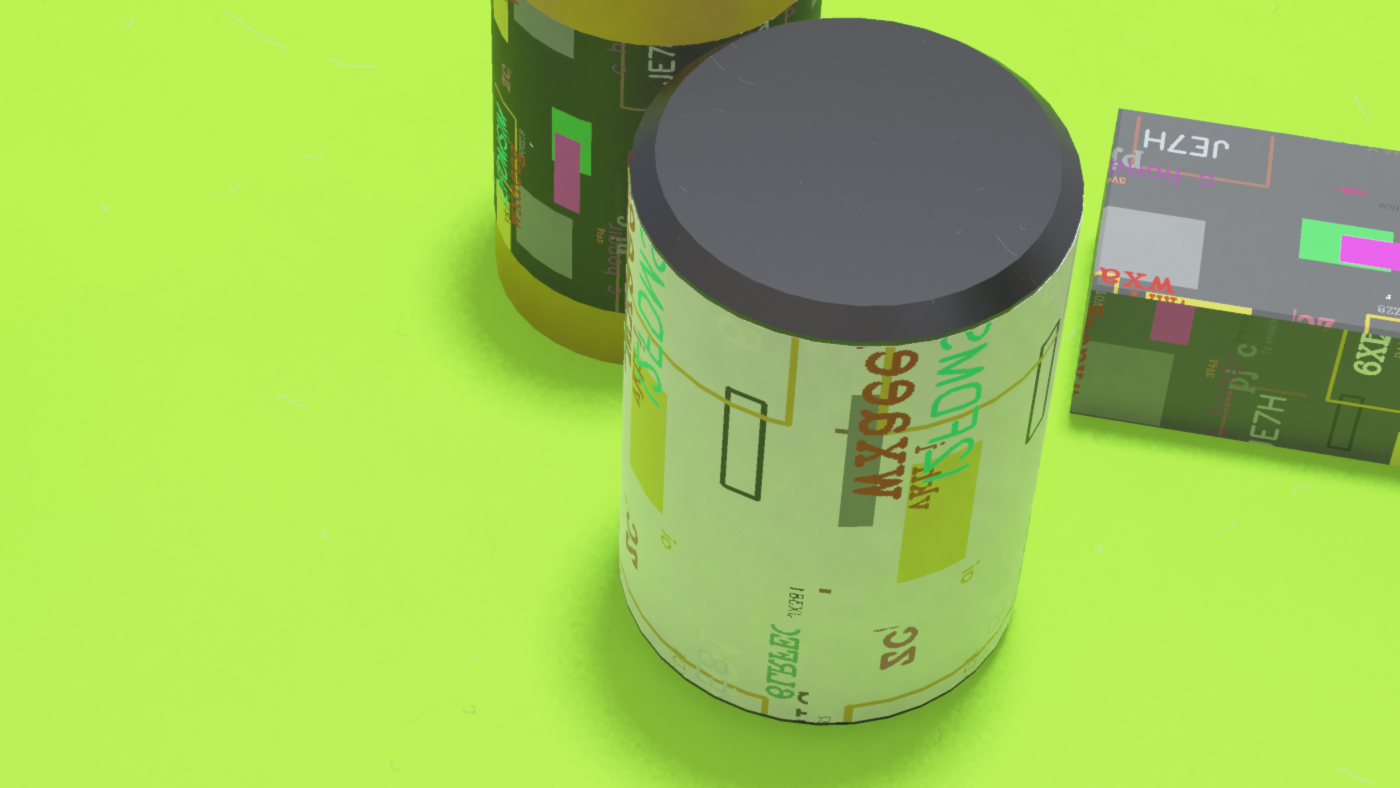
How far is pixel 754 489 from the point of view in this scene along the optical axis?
0.553 m

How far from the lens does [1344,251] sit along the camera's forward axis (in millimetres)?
633

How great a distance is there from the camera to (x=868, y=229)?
1.742 ft

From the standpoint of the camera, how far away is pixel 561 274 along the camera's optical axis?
645mm

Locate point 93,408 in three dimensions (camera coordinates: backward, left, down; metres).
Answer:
(-0.646, 0.117, 0.003)

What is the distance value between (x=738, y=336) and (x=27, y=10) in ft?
0.832

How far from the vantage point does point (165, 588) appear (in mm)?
618

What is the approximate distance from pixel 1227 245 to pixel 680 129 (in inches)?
5.38

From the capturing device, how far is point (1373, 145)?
705 millimetres

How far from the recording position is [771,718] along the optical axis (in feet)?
1.962

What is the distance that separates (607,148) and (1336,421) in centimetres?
15.0

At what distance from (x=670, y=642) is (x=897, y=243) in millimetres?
104

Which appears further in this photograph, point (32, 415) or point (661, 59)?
point (32, 415)

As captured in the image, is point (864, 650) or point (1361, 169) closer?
point (864, 650)

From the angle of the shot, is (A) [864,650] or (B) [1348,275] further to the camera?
(B) [1348,275]

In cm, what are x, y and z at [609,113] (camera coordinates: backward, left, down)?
(-60.7, 1.6, -5.1)

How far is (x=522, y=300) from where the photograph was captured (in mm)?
661

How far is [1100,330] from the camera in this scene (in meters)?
0.633

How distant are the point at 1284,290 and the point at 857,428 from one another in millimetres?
126

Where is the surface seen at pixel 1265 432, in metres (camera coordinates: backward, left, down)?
(-0.646, -0.109, 0.007)

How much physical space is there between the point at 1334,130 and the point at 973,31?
80mm
